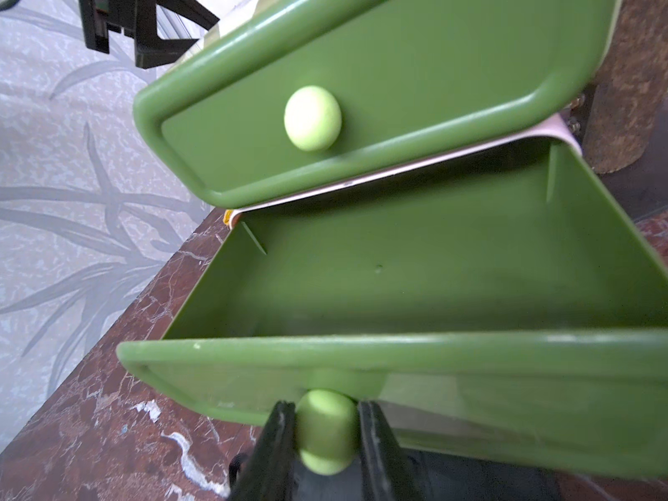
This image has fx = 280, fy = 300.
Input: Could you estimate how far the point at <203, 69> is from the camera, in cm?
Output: 12.1
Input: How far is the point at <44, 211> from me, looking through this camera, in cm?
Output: 42.5
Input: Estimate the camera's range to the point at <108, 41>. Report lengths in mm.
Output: 192
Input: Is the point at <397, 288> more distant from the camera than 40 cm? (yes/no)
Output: no
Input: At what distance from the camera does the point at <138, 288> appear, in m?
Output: 0.535
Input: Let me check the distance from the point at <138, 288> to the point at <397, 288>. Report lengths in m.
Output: 0.566
